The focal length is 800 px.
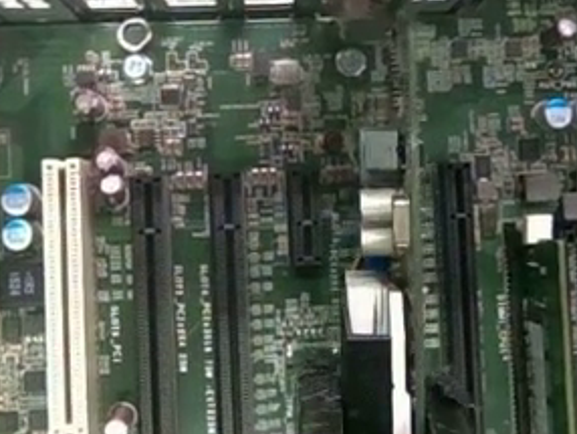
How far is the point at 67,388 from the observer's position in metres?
0.206

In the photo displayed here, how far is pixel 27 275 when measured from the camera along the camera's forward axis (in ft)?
0.696

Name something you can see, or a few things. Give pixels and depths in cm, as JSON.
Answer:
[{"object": "motherboard", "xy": [245, 247], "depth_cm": 21.7}]

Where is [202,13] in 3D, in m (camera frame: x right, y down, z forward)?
(-0.023, -0.056, 0.215)

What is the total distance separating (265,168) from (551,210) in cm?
8.0

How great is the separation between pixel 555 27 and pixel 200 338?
129mm

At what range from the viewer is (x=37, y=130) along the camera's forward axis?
21.6 cm

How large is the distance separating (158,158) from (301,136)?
0.039 metres

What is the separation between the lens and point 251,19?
0.718 ft

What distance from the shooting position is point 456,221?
215mm

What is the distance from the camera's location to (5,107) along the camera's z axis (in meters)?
0.216

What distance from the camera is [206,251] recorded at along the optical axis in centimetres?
21.7

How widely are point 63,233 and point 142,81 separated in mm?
45

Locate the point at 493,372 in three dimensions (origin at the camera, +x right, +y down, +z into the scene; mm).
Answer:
(56, 42, 219)

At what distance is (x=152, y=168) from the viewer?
21.7cm
